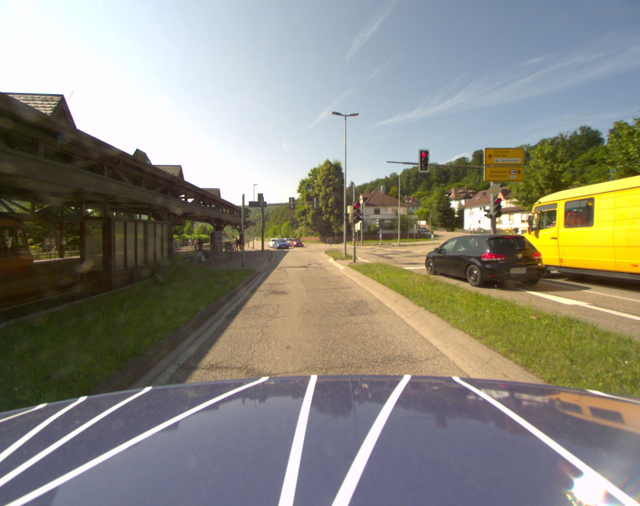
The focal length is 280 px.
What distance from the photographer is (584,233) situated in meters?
7.45

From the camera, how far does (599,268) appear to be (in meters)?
7.13

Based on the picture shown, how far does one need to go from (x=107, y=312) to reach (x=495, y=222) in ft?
228

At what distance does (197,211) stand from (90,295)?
6.48 meters

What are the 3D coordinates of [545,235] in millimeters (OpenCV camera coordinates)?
(6892, -543, 8596)

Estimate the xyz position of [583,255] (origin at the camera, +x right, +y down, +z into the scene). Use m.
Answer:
(6.97, 0.04, 7.48)

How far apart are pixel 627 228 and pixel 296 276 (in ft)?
32.1

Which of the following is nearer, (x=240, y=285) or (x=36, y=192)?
(x=36, y=192)

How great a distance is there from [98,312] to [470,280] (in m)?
9.21

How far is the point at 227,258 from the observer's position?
2016cm

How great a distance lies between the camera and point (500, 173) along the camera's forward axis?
51.9ft

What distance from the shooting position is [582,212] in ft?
24.9

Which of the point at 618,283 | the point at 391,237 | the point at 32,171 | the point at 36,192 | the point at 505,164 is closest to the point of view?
the point at 32,171

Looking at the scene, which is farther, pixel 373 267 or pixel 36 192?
pixel 373 267

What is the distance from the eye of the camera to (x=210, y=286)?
28.9ft

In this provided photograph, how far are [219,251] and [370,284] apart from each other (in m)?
12.5

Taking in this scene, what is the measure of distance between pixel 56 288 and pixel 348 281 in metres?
14.4

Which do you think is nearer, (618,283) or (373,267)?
(618,283)

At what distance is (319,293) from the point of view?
8089mm

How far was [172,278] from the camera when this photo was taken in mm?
10013

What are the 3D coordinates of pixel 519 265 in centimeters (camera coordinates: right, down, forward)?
(498, 31, 704)

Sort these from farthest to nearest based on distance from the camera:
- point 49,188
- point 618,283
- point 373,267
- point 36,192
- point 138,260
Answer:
1. point 373,267
2. point 138,260
3. point 618,283
4. point 36,192
5. point 49,188

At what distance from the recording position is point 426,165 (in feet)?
51.6
